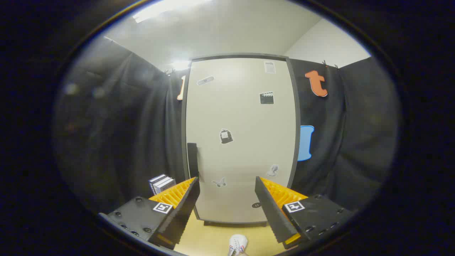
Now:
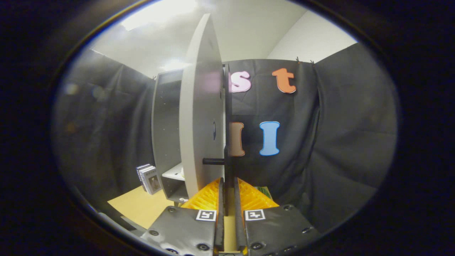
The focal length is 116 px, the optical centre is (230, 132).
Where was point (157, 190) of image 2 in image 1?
hidden
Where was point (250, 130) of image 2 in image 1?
hidden
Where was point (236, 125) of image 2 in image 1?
hidden
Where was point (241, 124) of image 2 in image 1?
hidden
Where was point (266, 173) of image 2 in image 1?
[297, 176]
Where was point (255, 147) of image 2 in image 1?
hidden
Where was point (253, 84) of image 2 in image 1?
hidden
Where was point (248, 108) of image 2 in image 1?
hidden
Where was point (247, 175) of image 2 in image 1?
hidden
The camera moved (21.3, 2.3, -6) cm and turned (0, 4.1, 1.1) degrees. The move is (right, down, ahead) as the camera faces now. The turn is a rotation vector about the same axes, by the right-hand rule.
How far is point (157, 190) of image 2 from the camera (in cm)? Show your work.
In image 1: hidden, so can't triangulate
Estimated depth ≈ 72.5 cm
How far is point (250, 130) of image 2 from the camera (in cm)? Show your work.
In image 1: hidden, so can't triangulate
Estimated depth ≈ 93.3 cm
